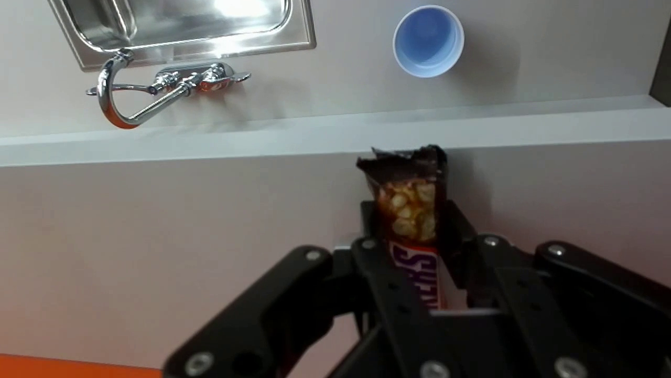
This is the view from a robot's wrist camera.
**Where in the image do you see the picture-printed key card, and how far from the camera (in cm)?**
I don't see any picture-printed key card in this image.

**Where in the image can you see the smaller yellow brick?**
I'd need a view that shows the smaller yellow brick, and this one doesn't.

